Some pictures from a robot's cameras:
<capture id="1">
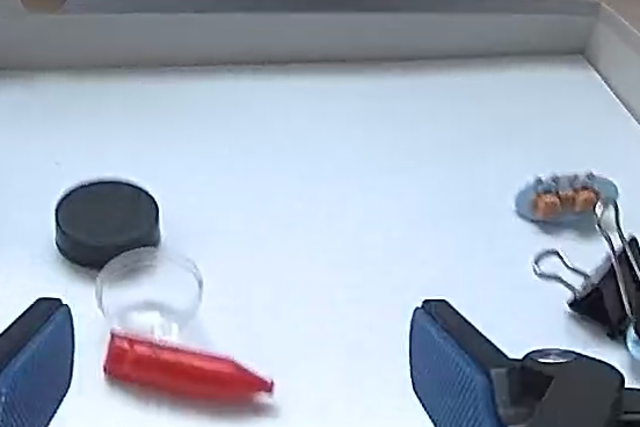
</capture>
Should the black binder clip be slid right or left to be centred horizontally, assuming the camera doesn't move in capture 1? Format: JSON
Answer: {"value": "left"}
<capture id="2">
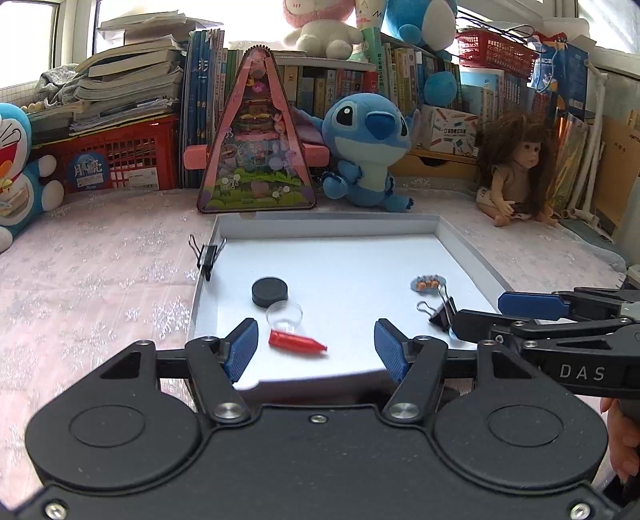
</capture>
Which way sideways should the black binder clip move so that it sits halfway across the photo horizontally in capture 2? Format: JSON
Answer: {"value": "left"}
